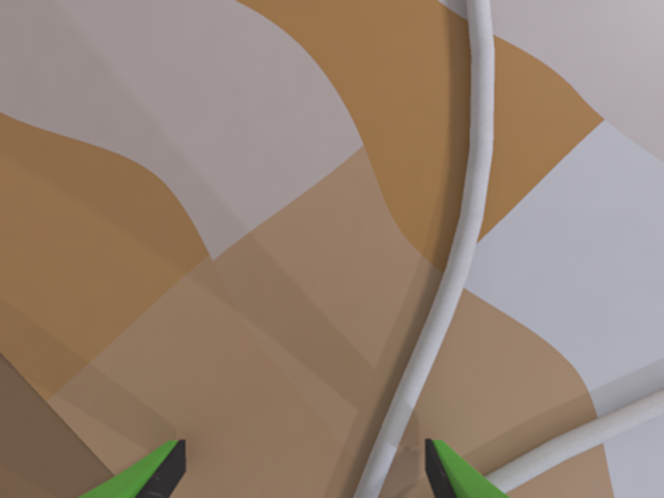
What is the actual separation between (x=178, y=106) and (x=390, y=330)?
8.4 centimetres

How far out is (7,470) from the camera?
145mm

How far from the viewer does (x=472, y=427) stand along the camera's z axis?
5.71 inches

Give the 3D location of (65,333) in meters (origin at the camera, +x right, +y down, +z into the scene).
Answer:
(-0.073, 0.023, 0.143)

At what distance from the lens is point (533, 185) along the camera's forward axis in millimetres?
143

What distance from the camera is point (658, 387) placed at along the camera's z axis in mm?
145

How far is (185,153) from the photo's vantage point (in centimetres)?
14.2

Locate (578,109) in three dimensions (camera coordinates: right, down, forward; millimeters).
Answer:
(67, -38, 142)

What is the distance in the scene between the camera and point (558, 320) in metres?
0.144

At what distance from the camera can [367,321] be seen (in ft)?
0.471

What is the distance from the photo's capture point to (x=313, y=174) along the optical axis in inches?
5.59

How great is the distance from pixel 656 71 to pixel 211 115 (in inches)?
4.80

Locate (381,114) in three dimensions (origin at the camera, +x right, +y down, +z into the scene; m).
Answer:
(0.013, -0.037, 0.142)

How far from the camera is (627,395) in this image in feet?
0.476
